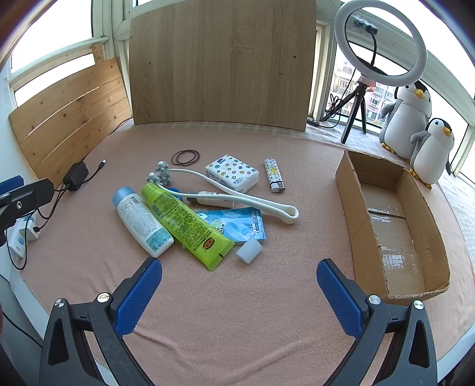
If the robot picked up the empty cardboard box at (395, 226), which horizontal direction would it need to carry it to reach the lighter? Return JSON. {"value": "left"}
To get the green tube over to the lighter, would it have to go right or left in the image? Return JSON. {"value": "right"}
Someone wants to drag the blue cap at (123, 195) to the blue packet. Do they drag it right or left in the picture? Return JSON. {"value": "right"}
